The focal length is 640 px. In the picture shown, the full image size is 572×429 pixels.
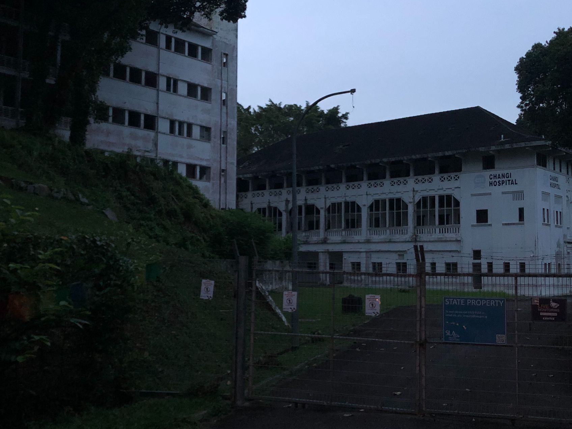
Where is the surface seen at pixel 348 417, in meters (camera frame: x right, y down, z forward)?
(0.91, 2.94, 9.21)

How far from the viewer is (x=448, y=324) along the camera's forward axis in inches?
357

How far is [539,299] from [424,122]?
48304 millimetres

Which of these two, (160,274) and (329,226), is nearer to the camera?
(160,274)

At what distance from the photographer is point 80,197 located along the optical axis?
2257 cm

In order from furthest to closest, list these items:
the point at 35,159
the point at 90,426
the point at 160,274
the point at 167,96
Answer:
the point at 167,96, the point at 35,159, the point at 160,274, the point at 90,426

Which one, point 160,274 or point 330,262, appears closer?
point 160,274

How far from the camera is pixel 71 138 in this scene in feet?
112

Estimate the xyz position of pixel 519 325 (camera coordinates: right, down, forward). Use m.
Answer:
(4.03, 1.91, 10.90)

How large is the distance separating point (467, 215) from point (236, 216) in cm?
2483

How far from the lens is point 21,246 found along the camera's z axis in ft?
25.9

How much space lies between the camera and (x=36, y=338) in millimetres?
7318

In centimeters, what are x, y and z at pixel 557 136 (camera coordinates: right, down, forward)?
(1346, -384, 3139)

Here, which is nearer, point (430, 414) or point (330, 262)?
point (430, 414)

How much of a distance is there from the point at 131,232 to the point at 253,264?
32.5ft

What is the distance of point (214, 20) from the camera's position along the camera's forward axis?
47.0 m

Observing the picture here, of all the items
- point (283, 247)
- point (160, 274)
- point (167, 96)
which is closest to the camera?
point (160, 274)

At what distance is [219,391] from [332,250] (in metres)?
44.2

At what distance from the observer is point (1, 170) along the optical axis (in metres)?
20.6

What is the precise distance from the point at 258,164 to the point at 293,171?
4113 cm

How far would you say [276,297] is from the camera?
1245 cm

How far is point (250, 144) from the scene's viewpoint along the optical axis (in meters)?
76.9

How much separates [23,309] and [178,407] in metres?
2.78
